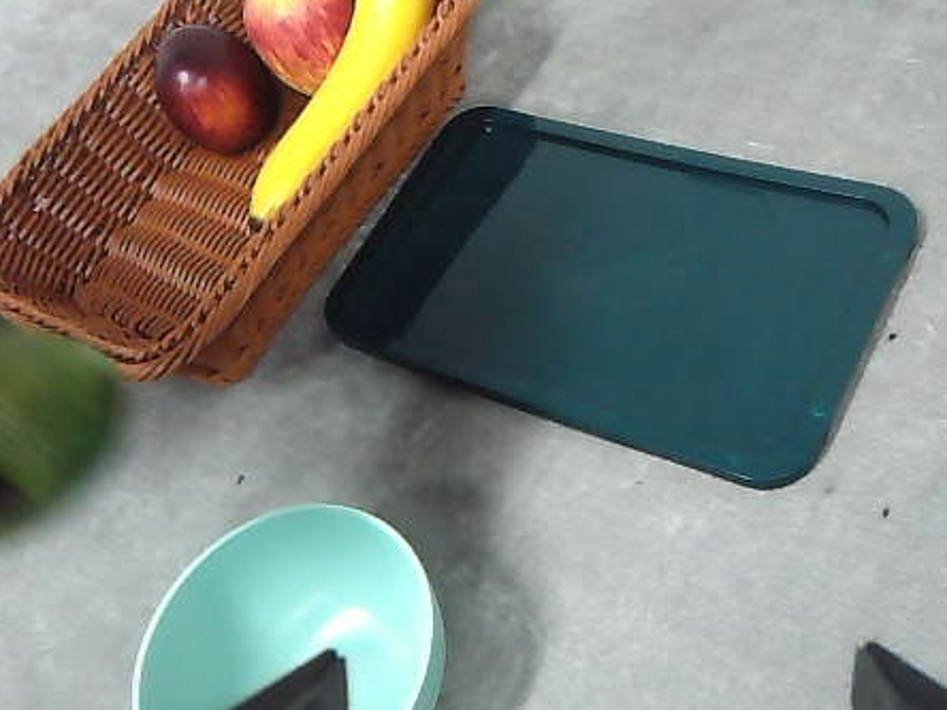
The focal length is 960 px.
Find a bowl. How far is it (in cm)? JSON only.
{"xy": [286, 621], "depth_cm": 42.0}
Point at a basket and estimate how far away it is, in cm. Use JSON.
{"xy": [137, 237], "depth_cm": 56.2}
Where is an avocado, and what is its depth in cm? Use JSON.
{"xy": [7, 418], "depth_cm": 22.5}
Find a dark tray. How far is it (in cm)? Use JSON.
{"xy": [626, 291], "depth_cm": 46.4}
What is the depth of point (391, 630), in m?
0.414
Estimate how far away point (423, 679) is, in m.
0.340
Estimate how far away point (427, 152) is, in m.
0.538
